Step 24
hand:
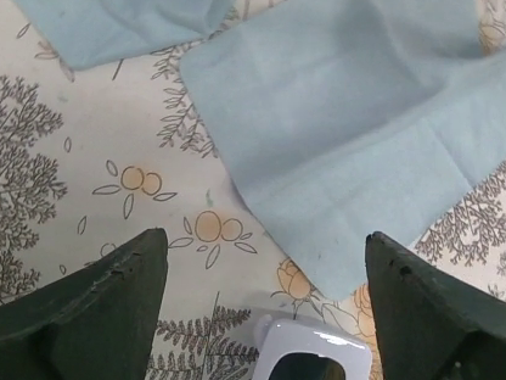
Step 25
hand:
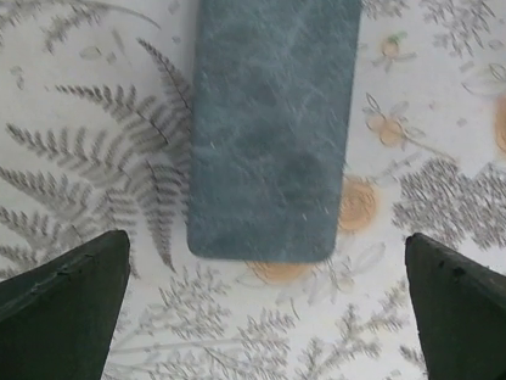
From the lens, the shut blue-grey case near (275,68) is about 19.3 cm away.
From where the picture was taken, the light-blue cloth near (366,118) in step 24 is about 20.3 cm away.
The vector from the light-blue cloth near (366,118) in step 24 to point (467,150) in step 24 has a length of 5.0 cm.
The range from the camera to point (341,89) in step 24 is 20.1 cm.
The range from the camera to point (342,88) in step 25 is 19.8 cm.
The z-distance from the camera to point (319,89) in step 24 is 20.0 cm.
